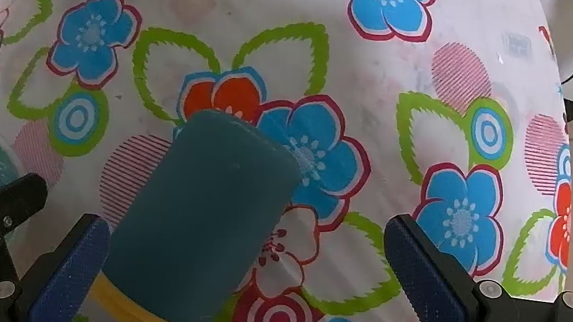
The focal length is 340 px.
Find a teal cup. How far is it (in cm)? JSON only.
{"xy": [199, 230], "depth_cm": 13.9}
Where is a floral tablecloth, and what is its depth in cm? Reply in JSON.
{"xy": [303, 11], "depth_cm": 22.2}
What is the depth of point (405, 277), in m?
0.09
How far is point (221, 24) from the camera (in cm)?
22.3
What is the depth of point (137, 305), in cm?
12.5
